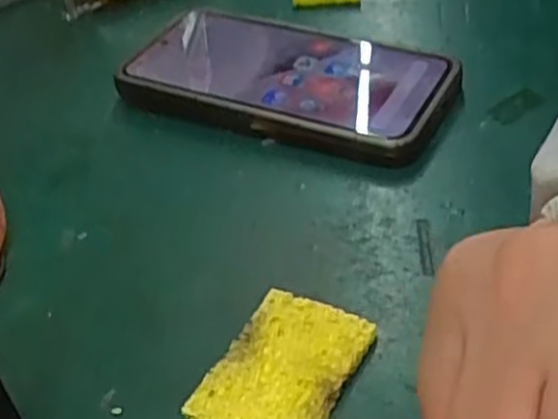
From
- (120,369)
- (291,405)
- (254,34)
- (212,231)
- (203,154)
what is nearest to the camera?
(291,405)

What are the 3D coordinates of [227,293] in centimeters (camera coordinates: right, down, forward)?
(-1.8, 3.0, 27.6)

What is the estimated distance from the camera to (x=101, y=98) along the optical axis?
380mm

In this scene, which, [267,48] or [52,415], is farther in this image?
[267,48]

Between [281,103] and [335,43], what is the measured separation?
5.5 cm

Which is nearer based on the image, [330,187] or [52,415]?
[52,415]

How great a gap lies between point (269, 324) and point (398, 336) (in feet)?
0.142

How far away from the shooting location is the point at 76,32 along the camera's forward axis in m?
0.449

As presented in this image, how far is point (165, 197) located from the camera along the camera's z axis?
1.052 ft

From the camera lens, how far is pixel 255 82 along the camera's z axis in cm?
35.4

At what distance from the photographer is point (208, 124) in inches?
14.12

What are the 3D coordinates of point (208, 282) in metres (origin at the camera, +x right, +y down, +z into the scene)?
(-0.026, 0.027, 0.282)

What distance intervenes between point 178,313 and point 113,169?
3.63 inches

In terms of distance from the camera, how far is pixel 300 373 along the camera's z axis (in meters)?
0.243

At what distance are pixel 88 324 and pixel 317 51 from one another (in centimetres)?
17.4

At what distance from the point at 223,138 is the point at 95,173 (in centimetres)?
5.9

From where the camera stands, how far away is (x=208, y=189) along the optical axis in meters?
0.322

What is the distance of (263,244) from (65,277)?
0.077 m

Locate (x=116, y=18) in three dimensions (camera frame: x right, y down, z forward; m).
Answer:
(-0.095, -0.112, 0.451)

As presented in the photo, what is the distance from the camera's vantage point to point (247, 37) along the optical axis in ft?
1.260

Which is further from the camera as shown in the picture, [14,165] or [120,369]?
[14,165]

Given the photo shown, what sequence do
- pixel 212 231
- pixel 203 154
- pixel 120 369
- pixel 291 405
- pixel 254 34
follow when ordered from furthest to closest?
pixel 254 34 > pixel 203 154 > pixel 212 231 > pixel 120 369 > pixel 291 405

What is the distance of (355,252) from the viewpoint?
11.32 inches
